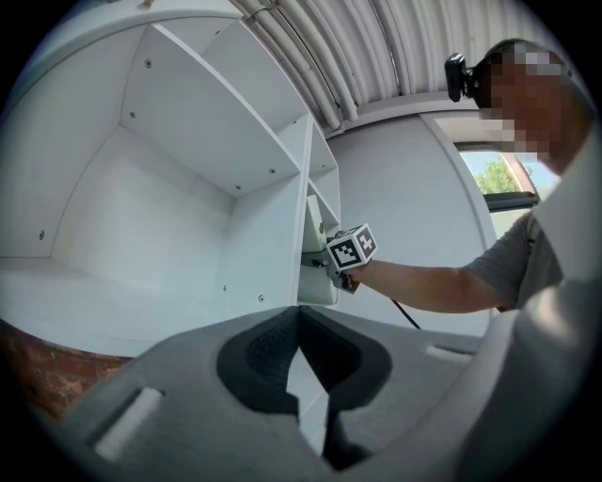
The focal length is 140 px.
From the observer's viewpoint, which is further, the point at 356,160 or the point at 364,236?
the point at 356,160

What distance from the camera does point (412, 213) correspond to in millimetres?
679

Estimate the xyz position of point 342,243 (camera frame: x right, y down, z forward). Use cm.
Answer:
(8.1, 0.7, 27.6)

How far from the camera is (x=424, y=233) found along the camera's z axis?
0.62 m

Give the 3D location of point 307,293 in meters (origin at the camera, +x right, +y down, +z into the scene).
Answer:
(0.016, 0.171, 0.433)

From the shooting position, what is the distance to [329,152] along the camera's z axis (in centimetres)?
54.5

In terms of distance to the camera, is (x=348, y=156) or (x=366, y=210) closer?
(x=366, y=210)

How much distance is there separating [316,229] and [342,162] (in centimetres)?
97.0

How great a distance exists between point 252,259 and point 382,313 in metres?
0.69

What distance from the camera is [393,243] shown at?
27.37 inches

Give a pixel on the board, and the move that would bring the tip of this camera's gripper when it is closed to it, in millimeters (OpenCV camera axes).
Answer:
[312, 221], offset (18, -97, 228)

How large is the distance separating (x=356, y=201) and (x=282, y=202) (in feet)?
2.41

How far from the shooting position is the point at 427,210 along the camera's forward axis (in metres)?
0.64

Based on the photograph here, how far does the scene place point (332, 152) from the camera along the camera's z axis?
1142 mm

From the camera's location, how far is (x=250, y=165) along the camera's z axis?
0.28m

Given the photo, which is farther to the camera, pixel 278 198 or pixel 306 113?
pixel 306 113

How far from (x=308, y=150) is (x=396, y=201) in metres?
0.68

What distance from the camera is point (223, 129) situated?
19.3 cm
